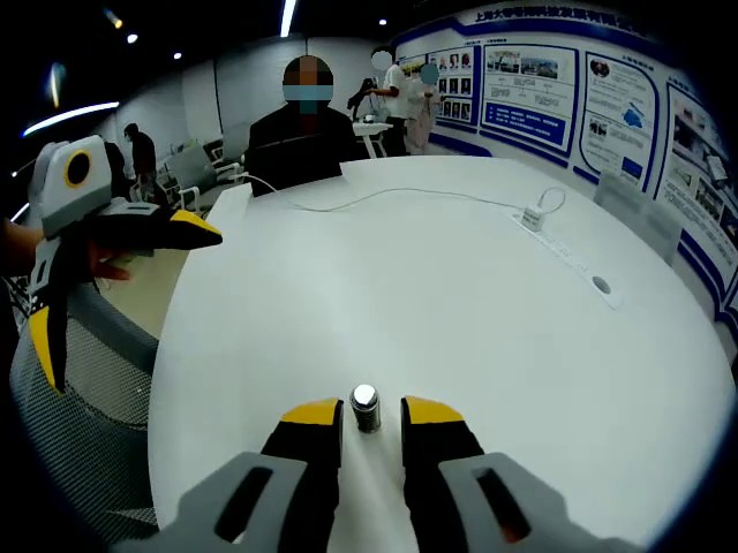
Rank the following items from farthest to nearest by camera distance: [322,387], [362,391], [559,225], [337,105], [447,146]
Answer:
1. [337,105]
2. [447,146]
3. [559,225]
4. [322,387]
5. [362,391]

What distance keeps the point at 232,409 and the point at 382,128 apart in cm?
221.9

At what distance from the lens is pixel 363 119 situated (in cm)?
202.0

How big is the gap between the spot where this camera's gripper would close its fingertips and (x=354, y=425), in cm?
5.1

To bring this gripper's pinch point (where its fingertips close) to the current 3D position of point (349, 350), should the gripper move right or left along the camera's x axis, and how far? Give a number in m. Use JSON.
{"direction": "left", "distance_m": 0.024}

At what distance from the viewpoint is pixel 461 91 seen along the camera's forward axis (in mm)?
2101

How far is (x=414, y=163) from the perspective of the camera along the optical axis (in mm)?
660

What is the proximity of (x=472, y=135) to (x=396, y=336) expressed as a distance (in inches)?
120.16

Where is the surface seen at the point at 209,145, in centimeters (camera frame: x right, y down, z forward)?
(-289.6, -248.2, 303.8)

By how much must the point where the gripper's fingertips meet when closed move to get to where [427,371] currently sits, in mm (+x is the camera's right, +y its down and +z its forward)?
(40, 8, 60)

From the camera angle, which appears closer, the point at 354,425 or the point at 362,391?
the point at 362,391

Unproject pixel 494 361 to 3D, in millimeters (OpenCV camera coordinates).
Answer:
(106, 66, 187)

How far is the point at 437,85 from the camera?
2.415 metres

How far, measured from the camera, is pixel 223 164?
7.077 ft

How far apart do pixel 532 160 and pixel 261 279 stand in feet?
8.197

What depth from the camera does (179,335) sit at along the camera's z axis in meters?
0.207

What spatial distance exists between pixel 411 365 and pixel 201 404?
18.8 centimetres

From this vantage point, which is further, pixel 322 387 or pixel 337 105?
pixel 337 105

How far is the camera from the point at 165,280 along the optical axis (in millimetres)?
1521

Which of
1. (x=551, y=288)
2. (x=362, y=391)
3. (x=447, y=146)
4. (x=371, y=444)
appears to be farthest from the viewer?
(x=447, y=146)

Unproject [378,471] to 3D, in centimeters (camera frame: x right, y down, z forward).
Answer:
(0.4, 12.4, 12.7)

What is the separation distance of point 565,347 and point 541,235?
9.59 inches

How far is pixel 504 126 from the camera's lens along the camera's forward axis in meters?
1.832

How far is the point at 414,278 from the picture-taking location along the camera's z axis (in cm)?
27.0

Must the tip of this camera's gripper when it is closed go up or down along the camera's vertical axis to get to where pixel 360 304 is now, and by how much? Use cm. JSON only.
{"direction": "up", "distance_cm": 4.3}

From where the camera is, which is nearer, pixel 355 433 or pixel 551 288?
pixel 355 433

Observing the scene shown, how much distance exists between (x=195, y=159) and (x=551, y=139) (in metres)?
3.245
